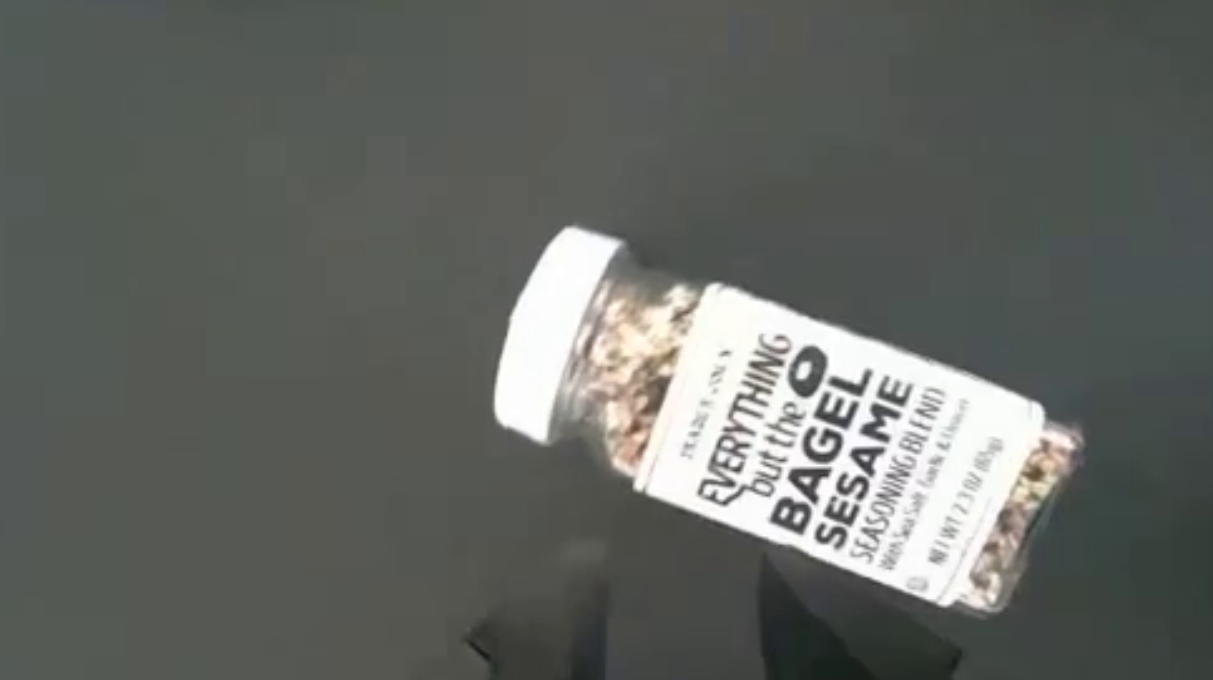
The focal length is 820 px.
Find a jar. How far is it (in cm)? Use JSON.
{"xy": [789, 427], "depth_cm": 14.8}
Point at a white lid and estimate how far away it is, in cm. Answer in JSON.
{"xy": [553, 299], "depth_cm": 15.5}
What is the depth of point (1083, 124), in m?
0.17
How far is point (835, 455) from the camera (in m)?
0.15
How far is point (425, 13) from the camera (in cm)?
19.2
